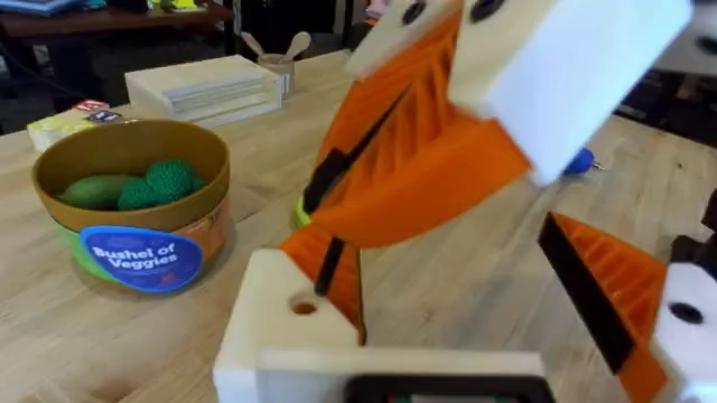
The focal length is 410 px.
Q1. Let me know the depth of the holder at (280, 73). Use cm. Roughly is fine.
A1. approx. 66 centimetres

Q2. farther from camera: the spot at pixel (391, 319) than the bucket at (134, 242)?
A2. yes

Q3. does the spot at pixel (495, 197) sit further than 130 centimetres away from the lens
A3. no

